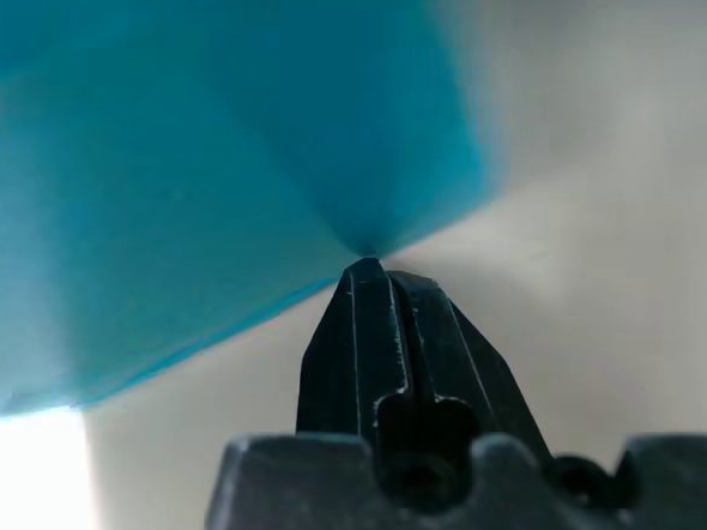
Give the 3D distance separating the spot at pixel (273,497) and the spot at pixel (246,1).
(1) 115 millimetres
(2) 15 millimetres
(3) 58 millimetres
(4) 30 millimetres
3
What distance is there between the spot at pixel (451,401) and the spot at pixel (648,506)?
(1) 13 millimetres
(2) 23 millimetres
2
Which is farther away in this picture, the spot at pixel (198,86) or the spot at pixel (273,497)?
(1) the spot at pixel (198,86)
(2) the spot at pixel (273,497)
1
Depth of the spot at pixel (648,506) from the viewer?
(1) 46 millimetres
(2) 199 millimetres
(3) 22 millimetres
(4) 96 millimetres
1
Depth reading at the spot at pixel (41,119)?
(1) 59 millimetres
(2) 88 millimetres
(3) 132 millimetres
1
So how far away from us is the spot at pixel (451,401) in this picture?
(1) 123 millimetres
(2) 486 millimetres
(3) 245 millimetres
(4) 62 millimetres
4
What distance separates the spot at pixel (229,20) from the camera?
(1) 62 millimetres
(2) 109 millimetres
1
